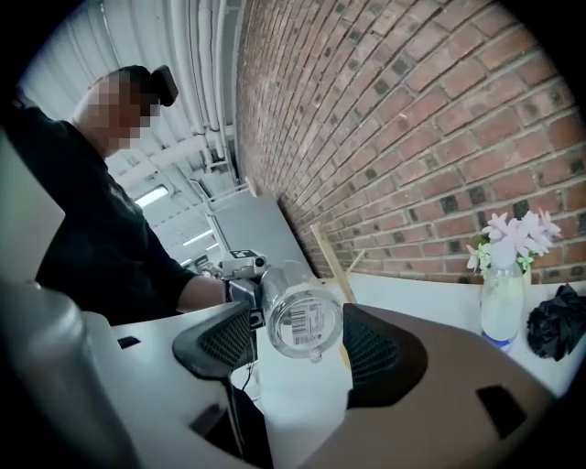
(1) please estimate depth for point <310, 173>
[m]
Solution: Approx. 0.682 metres.
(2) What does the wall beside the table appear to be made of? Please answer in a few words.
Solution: Reddish-brown bricks
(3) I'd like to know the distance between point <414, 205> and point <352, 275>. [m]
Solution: Approx. 0.495 metres.
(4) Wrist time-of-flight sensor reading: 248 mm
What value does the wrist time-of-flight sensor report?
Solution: The wrist time-of-flight sensor reports 248 mm.
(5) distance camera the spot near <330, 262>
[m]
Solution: Approx. 0.269 metres.
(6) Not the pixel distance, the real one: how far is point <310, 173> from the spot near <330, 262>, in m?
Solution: Approx. 0.562 metres.
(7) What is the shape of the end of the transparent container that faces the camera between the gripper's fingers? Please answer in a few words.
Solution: Round
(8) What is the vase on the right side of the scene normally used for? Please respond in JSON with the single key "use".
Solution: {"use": "holding flowers"}
